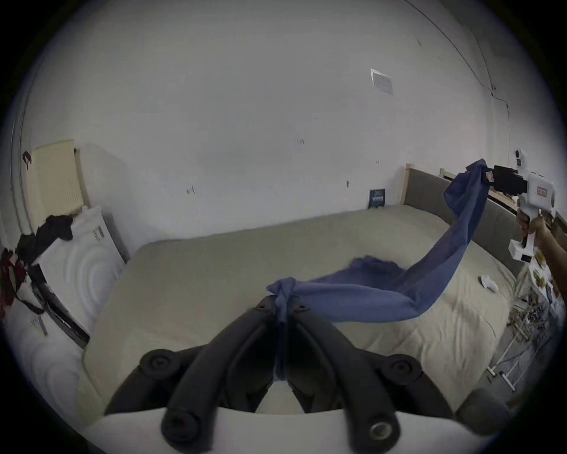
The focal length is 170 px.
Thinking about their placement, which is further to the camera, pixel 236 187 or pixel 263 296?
pixel 236 187

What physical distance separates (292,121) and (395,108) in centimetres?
87.9

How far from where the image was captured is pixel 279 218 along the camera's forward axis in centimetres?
103.6

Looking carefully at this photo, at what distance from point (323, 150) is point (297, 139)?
17.8 cm

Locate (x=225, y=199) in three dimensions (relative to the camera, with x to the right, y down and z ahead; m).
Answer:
(-0.329, -0.160, 0.897)

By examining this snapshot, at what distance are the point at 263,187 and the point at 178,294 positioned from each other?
2.255ft

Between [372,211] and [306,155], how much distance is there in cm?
60.2

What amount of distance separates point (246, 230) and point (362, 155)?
0.909 m

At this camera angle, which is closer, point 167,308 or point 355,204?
point 167,308

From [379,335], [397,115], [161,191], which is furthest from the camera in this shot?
[397,115]

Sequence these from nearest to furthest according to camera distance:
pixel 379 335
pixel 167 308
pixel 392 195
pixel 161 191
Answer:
1. pixel 379 335
2. pixel 167 308
3. pixel 161 191
4. pixel 392 195

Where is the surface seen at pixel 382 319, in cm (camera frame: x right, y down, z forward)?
(28.2, 26.3, 37.6)

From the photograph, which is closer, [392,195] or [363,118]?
[363,118]

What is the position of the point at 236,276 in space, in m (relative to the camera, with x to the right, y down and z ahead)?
(-0.182, 0.184, 0.603)

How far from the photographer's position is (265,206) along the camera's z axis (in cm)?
97.8

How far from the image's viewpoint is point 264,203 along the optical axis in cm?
96.8

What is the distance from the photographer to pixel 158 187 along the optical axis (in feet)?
2.471

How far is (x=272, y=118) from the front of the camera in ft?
2.507

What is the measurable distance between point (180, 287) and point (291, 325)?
62.7cm

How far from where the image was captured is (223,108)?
678 mm

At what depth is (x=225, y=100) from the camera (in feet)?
2.162

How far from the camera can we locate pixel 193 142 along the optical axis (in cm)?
71.6

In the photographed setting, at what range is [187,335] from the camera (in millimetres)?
364
